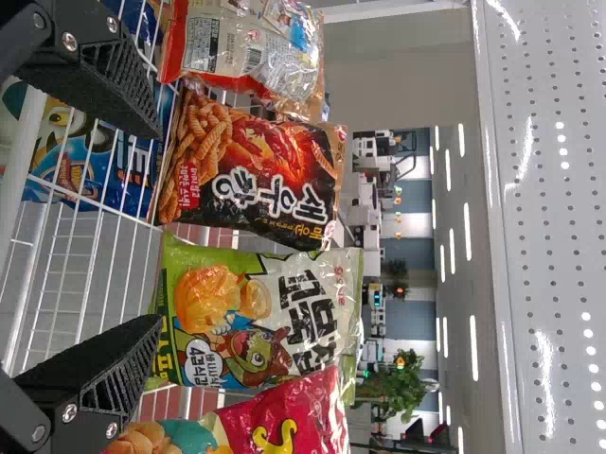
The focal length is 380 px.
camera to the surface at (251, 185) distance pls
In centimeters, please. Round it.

Around 40 centimeters

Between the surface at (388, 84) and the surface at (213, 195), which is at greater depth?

The surface at (388, 84)

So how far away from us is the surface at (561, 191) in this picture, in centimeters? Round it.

Around 40 centimeters

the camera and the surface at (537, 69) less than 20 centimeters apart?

No

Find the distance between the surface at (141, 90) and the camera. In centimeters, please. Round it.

Around 14 centimeters

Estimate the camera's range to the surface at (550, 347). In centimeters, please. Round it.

Around 37 centimeters

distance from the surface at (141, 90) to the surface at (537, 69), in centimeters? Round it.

Around 47 centimeters

